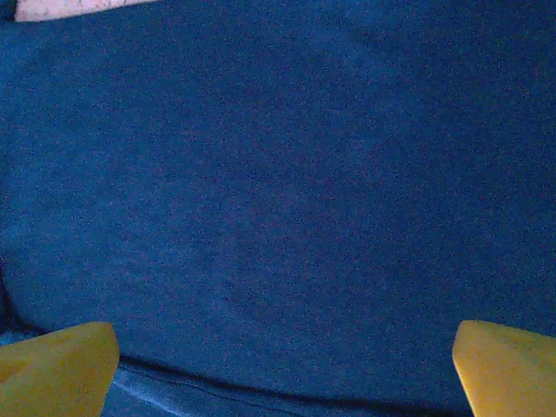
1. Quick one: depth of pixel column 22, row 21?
6.9 in
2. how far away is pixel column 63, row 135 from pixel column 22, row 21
2.4 in
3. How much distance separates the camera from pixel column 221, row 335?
7.2 in
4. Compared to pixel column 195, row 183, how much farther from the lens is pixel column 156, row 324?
1.2 in
